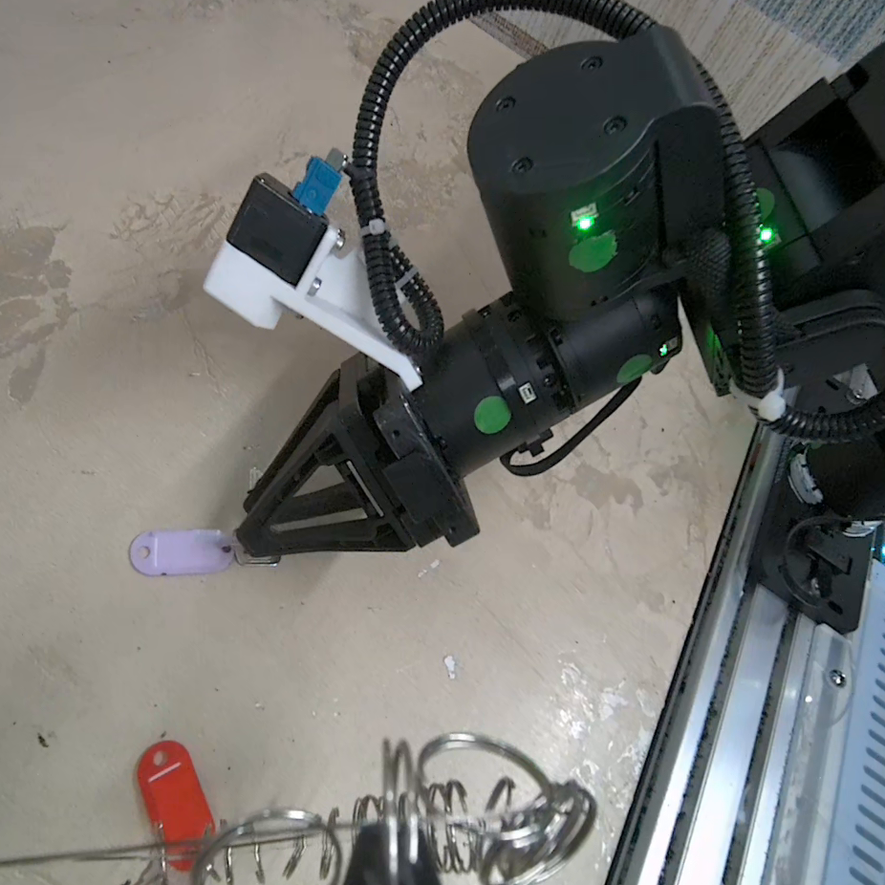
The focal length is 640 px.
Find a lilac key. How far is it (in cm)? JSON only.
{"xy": [180, 553], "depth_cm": 31.5}
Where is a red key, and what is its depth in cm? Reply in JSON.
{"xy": [173, 796], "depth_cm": 27.0}
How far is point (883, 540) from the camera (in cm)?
44.2
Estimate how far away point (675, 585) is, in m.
0.382
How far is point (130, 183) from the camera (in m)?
0.411
